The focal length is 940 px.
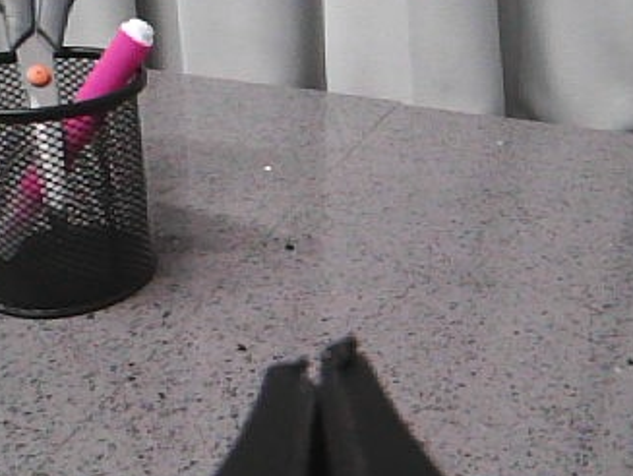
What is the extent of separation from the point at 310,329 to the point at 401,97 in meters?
0.29

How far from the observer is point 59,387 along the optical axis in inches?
14.50

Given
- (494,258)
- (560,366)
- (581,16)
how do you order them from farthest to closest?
(581,16) > (494,258) > (560,366)

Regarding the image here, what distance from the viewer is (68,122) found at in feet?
1.28

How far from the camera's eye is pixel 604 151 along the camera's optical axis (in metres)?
0.57

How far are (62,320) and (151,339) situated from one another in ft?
0.14

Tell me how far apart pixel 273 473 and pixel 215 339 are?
31.4 cm

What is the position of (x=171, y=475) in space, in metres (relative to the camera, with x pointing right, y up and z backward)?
(-0.049, -0.079, -0.326)

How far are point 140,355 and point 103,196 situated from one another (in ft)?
0.24

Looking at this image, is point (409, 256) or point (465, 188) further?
point (465, 188)

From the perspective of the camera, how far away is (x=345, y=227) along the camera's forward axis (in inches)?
19.18

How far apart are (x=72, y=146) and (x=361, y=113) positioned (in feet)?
0.90

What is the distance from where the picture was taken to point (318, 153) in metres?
0.57

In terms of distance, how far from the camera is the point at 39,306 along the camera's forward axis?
42.0 cm

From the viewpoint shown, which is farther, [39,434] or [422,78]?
[422,78]

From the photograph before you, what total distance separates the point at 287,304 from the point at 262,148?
0.18m

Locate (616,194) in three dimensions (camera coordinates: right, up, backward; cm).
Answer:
(16.4, 2.4, -51.9)

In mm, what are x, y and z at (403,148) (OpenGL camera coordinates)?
(54, 55, -579)

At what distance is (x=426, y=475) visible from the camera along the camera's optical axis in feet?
0.28

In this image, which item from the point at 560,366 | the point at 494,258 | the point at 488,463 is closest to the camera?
the point at 488,463

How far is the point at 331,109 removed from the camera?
0.64 m

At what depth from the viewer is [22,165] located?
1.298 feet

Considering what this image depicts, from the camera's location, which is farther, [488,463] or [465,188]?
[465,188]
